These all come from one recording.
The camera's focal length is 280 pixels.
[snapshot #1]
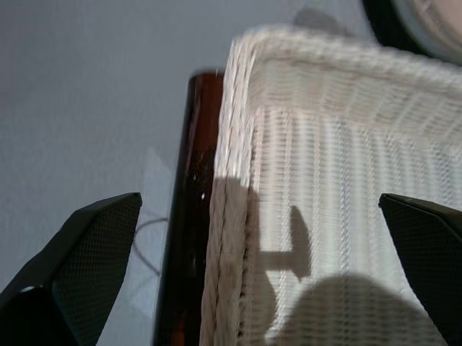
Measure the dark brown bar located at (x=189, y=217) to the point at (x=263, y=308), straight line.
Roughly 8.6 centimeters.
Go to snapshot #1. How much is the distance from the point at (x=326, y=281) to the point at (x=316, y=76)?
Roughly 15.6 centimeters.
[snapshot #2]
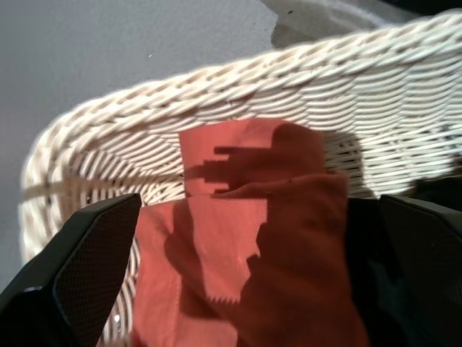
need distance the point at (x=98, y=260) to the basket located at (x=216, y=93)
Roughly 8.5 centimeters.
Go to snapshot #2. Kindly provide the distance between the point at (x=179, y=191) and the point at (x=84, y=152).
Roughly 5.8 centimeters.
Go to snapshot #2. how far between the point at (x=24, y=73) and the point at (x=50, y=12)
Roughly 17.1 centimeters.
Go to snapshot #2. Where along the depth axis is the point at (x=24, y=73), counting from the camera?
Roughly 69.8 centimeters.
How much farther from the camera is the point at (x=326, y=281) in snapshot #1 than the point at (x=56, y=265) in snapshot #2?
15.1 centimeters.
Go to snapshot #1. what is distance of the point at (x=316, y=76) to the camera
Roughly 21.1 centimeters.
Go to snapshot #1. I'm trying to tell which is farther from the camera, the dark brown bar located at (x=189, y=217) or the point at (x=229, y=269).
The dark brown bar located at (x=189, y=217).
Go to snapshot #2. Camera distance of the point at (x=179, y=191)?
Roughly 17.4 centimeters.
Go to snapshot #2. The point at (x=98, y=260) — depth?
Roughly 7.7 centimeters.
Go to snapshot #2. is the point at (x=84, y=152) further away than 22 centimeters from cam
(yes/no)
No.
